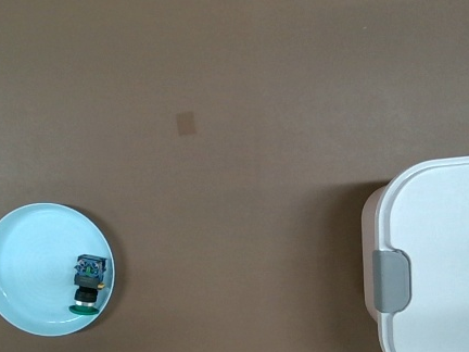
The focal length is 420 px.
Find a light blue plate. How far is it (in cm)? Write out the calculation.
Pixel: (32, 250)
Opposite edges: (47, 203), (47, 335)
Apparent size = 335 - 203 = 132 px
True size ≈ 18.3 cm
Distance = focal length × true size / apparent size = 420 × 18.3 / 132 = 58.2 cm
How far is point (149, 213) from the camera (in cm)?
57.8
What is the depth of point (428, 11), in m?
0.543
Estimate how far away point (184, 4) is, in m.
0.547
